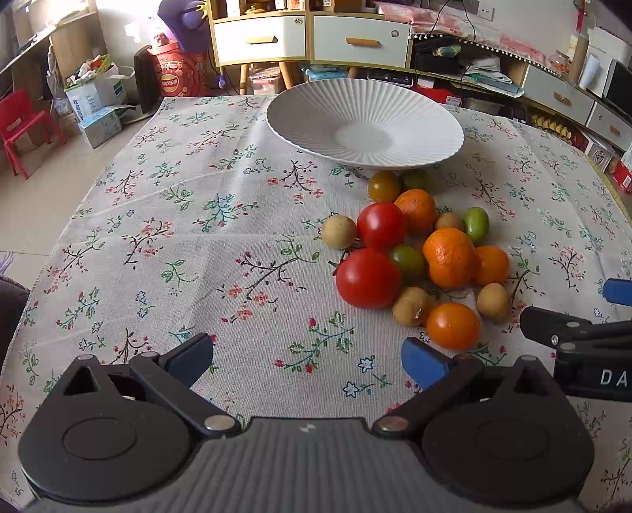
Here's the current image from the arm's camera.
Could you estimate how far the floral tablecloth seen at (197, 245) is from the camera?
around 22.5 cm

Checking: how far is the ribbed white plate seen at (316, 106) from my camera right now?
around 31.2 cm

What depth does the camera see point (258, 271) at?
around 21.2 cm

Please identify which of point (343, 150) and point (228, 136) is nearest the camera.
point (343, 150)

